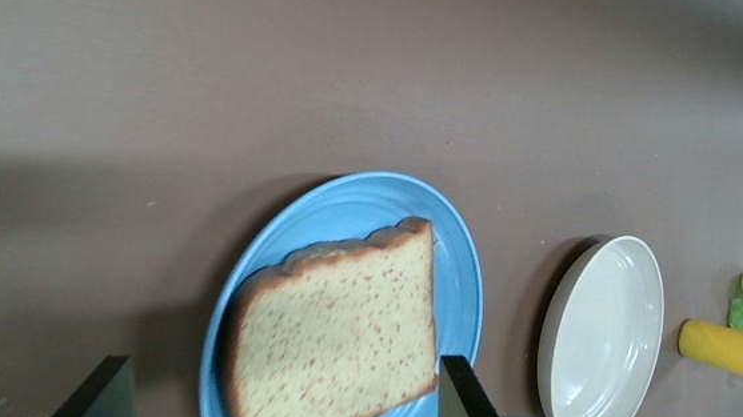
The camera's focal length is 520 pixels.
Question: How far must I translate sideways so my jaws align with the bread seen at (336, 332) (cm)? Round it.
Answer: 2 centimeters to the right.

Question: Would the bread seen at (336, 332) remain out ahead of the end effector after it moves 6 centimeters forward? (Y/N)
Answer: Y.

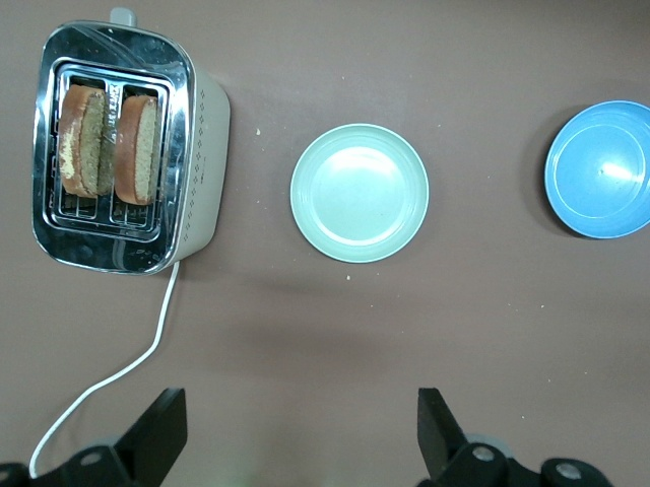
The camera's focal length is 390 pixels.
Question: How far must I translate sideways so my jaws align with the silver toaster (cm)? Round it.
Answer: 13 centimeters to the left.

Question: Would the mint-green plate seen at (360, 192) remain out ahead of the end effector after it moves 19 centimeters forward? (Y/N)
Answer: Y.

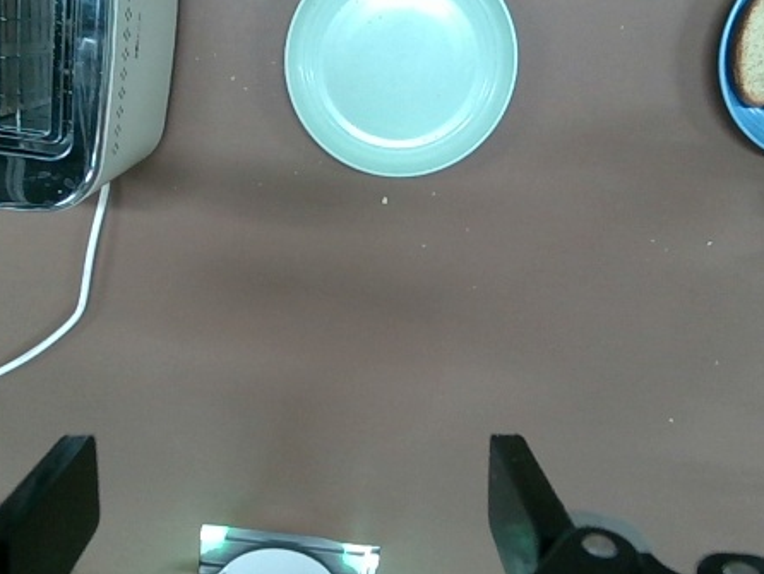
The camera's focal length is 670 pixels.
Question: How far must I translate sideways so my jaws align with the toaster (cm)? Round it.
Answer: 13 centimeters to the left.

Question: Would the toaster remain out ahead of the end effector after it moves 20 centimeters forward? (Y/N)
Answer: Y.

